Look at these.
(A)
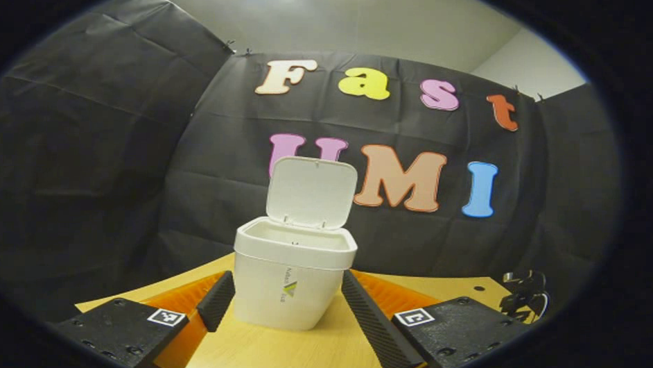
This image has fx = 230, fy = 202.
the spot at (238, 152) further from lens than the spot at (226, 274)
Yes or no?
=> yes
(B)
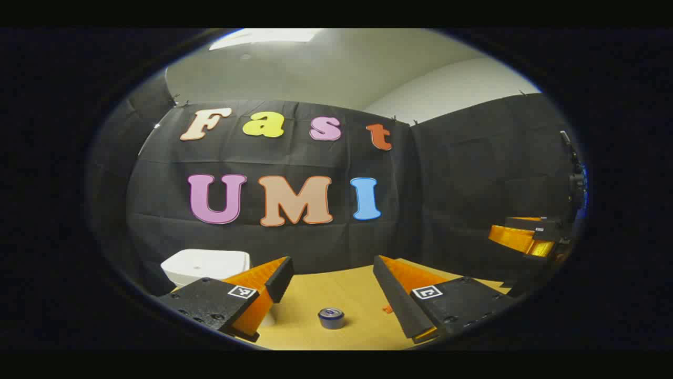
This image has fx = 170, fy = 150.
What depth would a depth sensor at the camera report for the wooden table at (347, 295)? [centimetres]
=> The depth of the wooden table at (347, 295) is 54.9 centimeters.
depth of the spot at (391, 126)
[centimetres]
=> Looking through the camera, the spot at (391, 126) is about 98.1 centimeters away.
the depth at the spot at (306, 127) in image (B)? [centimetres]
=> The camera sees the spot at (306, 127) in image (B) at a depth of 86.3 centimeters.
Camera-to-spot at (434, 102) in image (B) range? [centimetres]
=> Judging by eye, the spot at (434, 102) in image (B) is 96.8 centimeters from the camera.
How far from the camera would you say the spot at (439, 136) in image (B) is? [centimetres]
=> Measured from the camera, the spot at (439, 136) in image (B) is 85.3 centimeters away.
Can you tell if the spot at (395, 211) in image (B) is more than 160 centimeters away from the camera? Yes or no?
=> no
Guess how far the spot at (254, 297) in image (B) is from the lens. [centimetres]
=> The range from the camera to the spot at (254, 297) in image (B) is 6.5 centimeters.
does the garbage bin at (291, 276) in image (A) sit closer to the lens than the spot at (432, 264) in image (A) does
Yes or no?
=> yes
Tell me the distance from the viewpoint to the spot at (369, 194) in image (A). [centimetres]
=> The camera is separated from the spot at (369, 194) in image (A) by 82.1 centimeters.
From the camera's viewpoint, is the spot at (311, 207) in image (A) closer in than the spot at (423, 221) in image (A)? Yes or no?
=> yes
